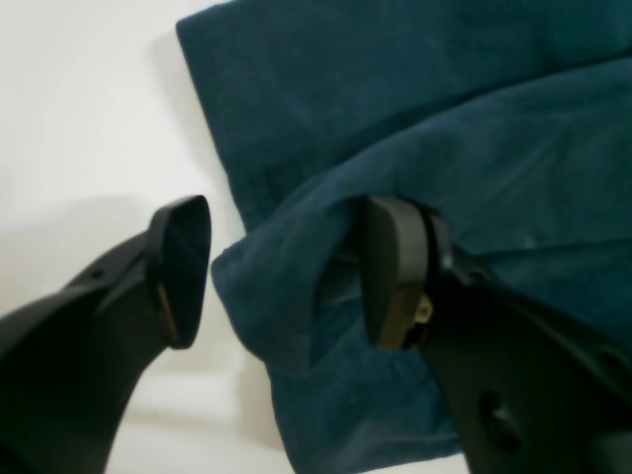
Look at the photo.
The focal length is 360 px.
Question: How far off is the surface at <559, 199> from whoever took this picture? I need it in centimetres.
Answer: 10.4 cm

Question: What is the depth value of the surface at <9, 157>? I need it in centimetres.
Answer: 16.4 cm

Question: Work out how far the surface at <571, 407> is from the surface at <41, 91>. I need it in centimetres.
Answer: 20.7 cm

Question: How far is the surface at <41, 91> from me, looking through this camera? I need it in centimetres.
Answer: 15.1 cm

Question: Quick one: depth of the surface at <580, 257>? I need it in centimetres.
Answer: 10.9 cm

Question: How far back from the lens is the surface at <571, 407>? I need it in centimetres.
Answer: 5.5 cm

Question: Quick one: depth of the surface at <434, 58>? I need it in centimetres.
Answer: 11.0 cm

Question: Find the depth of the surface at <442, 49>. I need it in centimetres.
Answer: 10.9 cm

